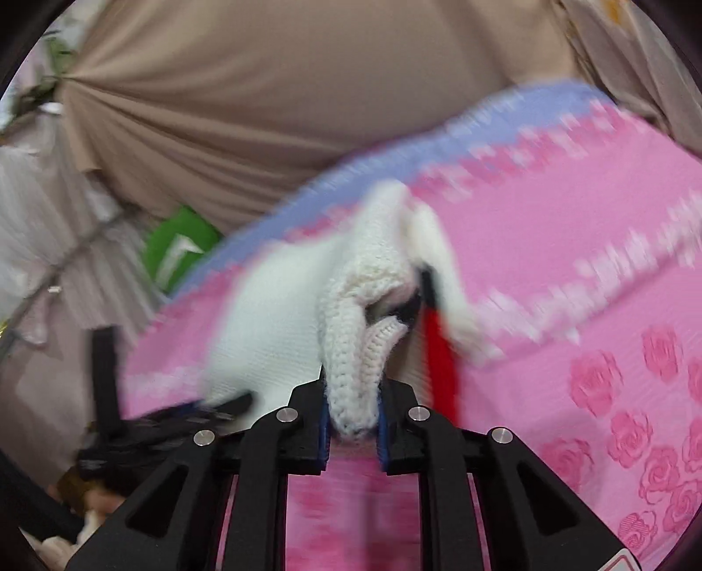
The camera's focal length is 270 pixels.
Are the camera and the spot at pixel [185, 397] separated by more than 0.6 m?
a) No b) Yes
a)
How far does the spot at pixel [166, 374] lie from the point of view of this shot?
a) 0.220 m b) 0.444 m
b)
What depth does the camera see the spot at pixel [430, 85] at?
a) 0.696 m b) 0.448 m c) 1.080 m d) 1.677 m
b)
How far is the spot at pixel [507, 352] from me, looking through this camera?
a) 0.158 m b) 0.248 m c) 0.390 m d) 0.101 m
a)
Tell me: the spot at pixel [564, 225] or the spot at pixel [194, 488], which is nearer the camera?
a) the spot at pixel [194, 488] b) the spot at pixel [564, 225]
a)
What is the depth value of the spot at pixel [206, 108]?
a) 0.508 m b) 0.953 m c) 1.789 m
a)
